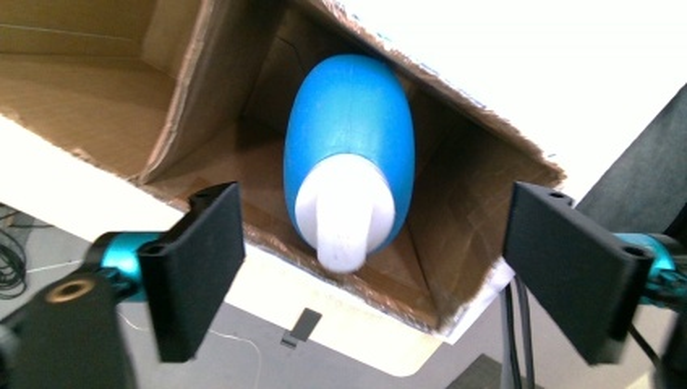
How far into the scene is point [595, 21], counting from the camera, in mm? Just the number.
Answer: 265
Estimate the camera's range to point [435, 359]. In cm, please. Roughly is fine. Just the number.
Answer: 125
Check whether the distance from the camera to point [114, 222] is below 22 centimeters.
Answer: No.
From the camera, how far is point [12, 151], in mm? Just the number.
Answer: 320
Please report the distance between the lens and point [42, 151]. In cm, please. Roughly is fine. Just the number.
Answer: 32
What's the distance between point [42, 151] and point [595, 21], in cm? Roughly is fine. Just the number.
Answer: 48
